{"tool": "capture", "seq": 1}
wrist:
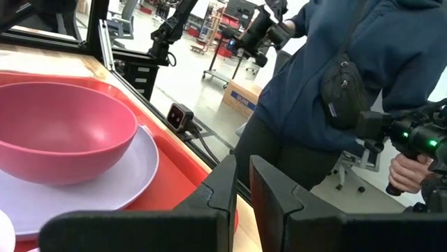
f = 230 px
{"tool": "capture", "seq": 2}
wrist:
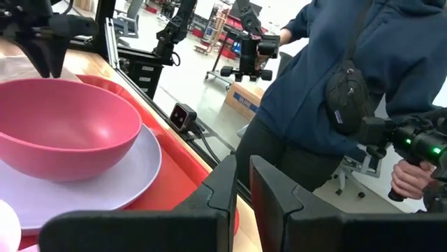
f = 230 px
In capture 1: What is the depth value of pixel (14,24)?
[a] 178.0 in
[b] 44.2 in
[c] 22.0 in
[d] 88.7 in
c

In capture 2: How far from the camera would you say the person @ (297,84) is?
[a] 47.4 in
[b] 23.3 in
b

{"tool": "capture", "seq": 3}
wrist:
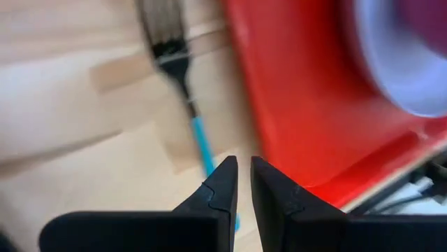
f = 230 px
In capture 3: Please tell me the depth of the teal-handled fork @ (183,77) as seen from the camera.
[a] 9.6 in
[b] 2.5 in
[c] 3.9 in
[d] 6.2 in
d

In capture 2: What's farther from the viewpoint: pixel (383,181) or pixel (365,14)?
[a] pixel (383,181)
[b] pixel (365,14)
a

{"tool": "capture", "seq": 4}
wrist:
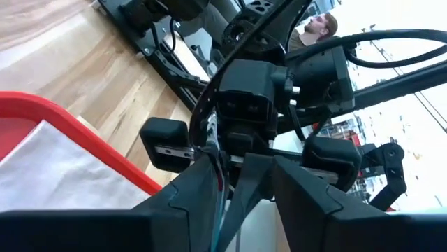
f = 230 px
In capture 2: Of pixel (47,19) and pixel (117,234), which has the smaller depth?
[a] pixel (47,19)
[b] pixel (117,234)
b

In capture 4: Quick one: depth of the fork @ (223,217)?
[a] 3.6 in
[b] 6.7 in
b

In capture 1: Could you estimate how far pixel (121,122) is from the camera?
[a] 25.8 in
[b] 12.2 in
b

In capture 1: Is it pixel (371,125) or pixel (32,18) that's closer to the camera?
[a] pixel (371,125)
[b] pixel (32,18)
a

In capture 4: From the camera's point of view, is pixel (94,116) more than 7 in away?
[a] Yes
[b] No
a

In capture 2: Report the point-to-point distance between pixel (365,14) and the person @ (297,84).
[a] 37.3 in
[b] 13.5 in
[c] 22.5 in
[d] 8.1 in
d

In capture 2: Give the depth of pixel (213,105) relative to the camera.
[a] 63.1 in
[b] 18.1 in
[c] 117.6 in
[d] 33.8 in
c

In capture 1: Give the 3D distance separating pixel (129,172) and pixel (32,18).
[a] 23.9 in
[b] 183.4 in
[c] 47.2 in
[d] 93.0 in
a

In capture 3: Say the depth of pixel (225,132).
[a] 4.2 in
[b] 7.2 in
b

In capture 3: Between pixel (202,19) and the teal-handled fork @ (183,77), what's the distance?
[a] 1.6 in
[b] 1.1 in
a

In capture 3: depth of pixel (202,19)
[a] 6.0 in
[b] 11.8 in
a

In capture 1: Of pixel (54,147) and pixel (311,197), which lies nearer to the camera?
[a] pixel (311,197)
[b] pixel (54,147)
a

